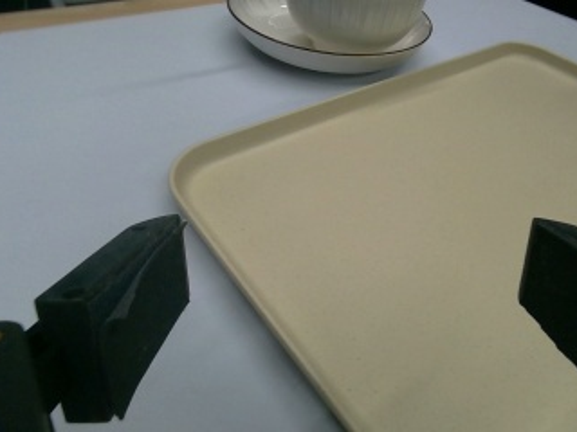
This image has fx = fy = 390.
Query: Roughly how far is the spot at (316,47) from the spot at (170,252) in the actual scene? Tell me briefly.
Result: Approximately 27.7 cm.
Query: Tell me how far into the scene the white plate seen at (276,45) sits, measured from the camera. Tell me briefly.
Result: That's 29.4 cm.
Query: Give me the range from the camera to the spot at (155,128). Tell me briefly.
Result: Approximately 26.3 cm.
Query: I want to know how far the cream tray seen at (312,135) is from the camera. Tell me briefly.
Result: Roughly 26.1 cm from the viewpoint.
